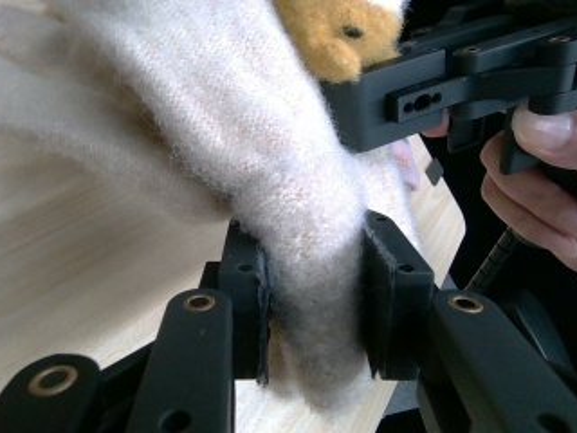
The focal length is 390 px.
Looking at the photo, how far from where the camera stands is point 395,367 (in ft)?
0.257

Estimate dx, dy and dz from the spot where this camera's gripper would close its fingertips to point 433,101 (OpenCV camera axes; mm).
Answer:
(38, -42, 6)

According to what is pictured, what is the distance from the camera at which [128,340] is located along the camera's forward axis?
0.561 ft

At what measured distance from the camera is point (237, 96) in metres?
0.077

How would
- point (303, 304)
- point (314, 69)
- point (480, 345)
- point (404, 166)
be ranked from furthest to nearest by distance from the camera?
point (404, 166) > point (314, 69) > point (303, 304) > point (480, 345)

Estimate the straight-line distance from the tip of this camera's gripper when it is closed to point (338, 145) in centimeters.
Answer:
3.0

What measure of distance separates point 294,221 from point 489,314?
1.51 inches

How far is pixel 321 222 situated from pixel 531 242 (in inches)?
6.27

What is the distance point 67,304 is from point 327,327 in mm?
125

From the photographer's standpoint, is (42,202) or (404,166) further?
(404,166)

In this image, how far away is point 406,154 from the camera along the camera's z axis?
0.395 metres

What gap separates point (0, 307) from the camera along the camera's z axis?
14.3 cm

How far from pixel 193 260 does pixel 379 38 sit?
0.144 m

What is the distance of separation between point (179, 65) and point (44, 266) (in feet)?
0.413

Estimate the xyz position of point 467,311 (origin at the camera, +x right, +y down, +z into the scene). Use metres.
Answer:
(0.030, 0.016, 0.066)

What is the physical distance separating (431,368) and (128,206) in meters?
0.164

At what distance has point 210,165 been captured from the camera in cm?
7.9

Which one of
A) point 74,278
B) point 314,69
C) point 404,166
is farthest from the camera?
point 404,166

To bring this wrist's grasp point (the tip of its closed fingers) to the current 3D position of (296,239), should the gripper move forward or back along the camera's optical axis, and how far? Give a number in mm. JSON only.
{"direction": "back", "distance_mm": 33}

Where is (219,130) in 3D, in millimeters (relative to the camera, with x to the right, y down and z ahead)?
(-14, -17, 77)

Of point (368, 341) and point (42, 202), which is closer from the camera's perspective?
point (368, 341)

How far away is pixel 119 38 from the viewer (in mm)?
71

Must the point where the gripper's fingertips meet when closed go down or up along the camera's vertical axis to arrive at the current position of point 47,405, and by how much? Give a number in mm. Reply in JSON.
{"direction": "down", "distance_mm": 16}

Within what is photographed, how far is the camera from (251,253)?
0.080 m

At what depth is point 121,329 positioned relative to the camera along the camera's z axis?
171 mm

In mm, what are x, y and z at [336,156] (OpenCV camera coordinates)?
(11, -14, 93)
